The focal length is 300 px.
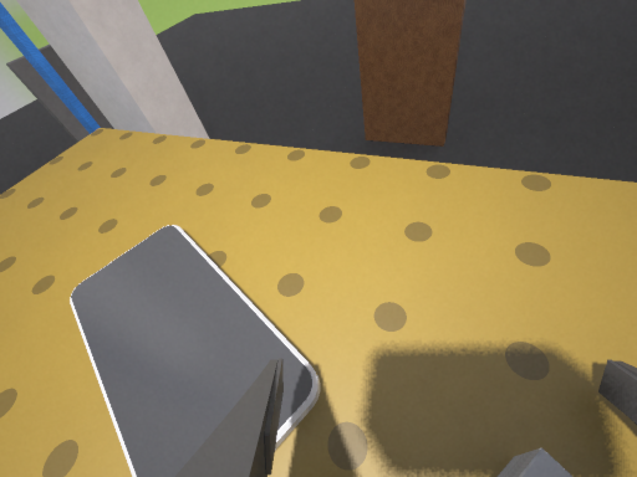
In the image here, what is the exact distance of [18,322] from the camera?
18.1 cm

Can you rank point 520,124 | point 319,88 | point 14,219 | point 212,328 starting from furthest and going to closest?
point 319,88, point 520,124, point 14,219, point 212,328

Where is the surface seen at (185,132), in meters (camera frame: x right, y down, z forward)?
(-0.674, -0.541, 1.525)

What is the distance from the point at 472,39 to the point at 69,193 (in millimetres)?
2807

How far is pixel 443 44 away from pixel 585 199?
1.292m

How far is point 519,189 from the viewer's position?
174 mm

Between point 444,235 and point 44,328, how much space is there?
0.235 metres

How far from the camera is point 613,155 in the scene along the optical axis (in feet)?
4.058

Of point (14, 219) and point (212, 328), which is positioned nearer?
point (212, 328)

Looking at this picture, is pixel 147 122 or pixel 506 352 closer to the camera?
pixel 506 352

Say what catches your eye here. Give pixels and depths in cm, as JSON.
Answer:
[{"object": "phone", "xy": [179, 350], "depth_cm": 13.9}]

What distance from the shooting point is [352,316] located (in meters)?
0.143

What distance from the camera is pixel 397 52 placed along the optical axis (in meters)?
1.256

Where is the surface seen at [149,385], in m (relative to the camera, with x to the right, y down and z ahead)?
(-0.074, 0.064, 0.131)

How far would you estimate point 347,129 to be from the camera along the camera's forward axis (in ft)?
5.761

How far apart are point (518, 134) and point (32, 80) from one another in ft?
7.385

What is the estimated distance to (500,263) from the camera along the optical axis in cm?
14.6

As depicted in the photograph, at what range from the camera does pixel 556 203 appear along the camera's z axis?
0.533ft
